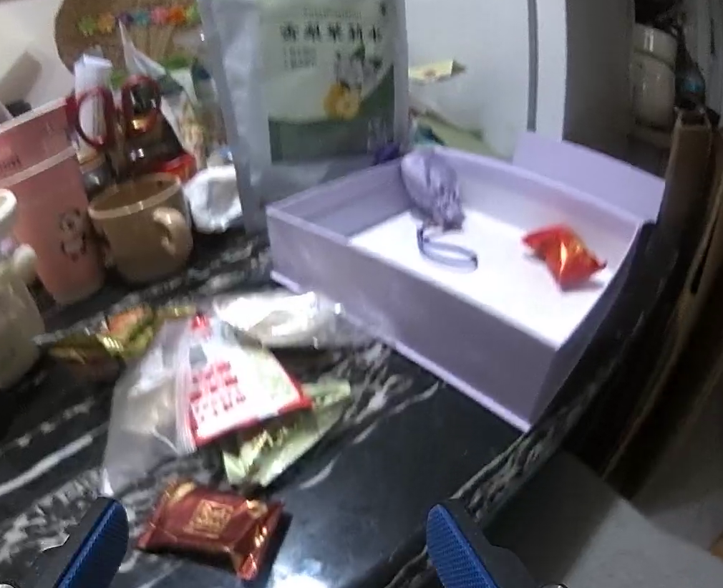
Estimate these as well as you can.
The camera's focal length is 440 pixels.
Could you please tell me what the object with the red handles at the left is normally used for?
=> Cutting things
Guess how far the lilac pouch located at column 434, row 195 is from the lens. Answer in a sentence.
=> The depth is 393 millimetres.
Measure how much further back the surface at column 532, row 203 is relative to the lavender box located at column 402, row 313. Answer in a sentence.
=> That's about 131 millimetres.
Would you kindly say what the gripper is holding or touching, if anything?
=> Nothing
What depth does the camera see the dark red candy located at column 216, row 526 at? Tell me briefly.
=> Maybe 162 millimetres.
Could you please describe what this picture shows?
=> A robot gripper's two blue fingertips reach over a cluttered black marble surface with wrapped snacks, a mug, a pink cup, a large standing pouch and an open lavender box containing a shiny red packet.
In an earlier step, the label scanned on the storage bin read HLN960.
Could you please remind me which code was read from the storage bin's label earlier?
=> The code on the storage bin's label was HLN960.
